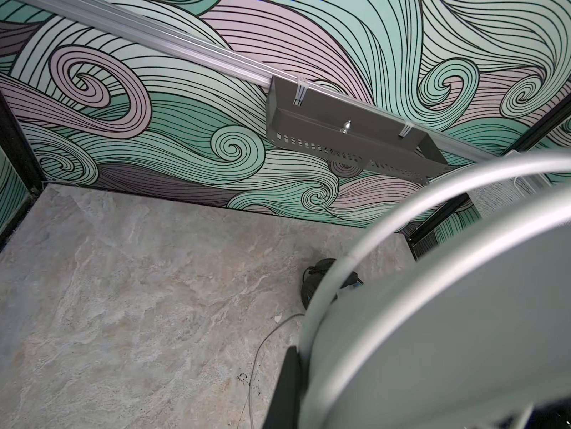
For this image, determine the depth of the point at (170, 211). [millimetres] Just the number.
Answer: 684
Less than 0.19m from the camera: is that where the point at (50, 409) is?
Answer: no
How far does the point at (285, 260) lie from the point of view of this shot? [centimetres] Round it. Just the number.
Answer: 70
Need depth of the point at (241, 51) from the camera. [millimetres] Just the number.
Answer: 477
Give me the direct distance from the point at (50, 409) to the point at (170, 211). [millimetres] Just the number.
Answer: 413
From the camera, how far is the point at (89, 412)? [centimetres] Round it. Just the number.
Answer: 41
